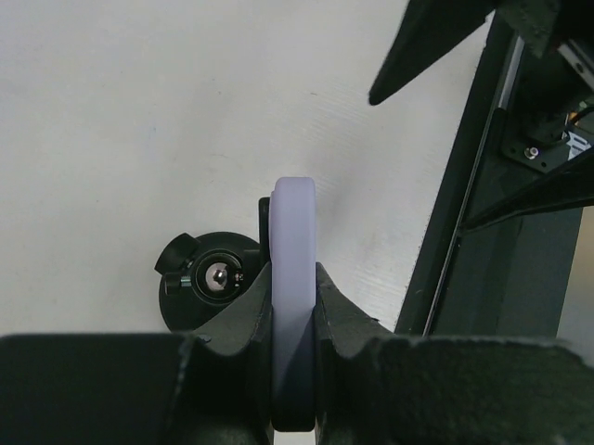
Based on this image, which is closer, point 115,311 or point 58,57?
point 115,311

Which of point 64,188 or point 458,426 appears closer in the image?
point 458,426

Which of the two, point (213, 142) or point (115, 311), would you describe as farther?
point (213, 142)

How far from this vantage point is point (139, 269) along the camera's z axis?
33.6 centimetres

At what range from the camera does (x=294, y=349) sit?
9.7 centimetres

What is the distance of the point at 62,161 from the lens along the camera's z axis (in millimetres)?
346

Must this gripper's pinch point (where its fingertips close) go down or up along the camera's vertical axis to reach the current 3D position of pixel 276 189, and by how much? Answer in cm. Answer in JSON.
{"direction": "up", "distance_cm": 2.9}

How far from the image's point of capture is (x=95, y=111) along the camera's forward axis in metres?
0.360

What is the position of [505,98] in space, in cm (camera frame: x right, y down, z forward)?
(24.7, -15.5, 43.2)

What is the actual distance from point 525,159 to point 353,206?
0.215 m

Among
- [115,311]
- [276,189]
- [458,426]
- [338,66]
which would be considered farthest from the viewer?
[338,66]

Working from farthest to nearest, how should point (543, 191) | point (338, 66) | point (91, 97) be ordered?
point (338, 66) → point (91, 97) → point (543, 191)

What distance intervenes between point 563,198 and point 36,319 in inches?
15.32

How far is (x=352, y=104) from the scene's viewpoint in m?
0.404

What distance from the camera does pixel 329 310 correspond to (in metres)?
0.094

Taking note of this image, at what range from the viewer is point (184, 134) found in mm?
368

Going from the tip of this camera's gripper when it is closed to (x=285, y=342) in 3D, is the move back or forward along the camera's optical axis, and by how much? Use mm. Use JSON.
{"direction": "back", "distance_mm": 52}

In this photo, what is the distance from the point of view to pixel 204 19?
0.399 metres

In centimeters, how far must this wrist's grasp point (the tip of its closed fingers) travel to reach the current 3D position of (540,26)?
16.3

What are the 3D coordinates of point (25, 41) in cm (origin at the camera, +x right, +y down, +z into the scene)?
(-27.7, -18.9, 36.4)

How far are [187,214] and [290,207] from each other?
267mm

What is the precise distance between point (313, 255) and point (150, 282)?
0.273 metres

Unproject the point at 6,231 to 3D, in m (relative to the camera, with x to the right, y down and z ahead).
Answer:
(-0.265, 0.003, 0.326)

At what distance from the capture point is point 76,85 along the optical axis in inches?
14.27

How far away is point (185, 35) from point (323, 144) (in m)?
0.191

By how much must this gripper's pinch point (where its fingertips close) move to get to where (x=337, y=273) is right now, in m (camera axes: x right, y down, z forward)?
(0.039, 0.027, 0.213)

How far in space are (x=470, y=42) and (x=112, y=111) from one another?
16.62 inches
